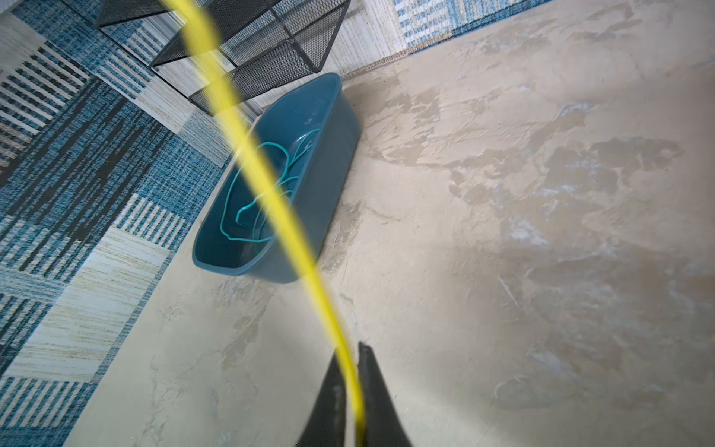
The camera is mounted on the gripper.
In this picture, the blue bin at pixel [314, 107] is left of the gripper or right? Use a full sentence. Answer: The blue bin at pixel [314, 107] is positioned to the gripper's left.
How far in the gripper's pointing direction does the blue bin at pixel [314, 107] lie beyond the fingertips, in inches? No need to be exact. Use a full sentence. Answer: Counting only the direction the gripper points, the blue bin at pixel [314, 107] is ahead of the jaw tips by 13 inches.
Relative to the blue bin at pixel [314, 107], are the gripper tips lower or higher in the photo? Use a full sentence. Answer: The gripper tips are lower in the photo.
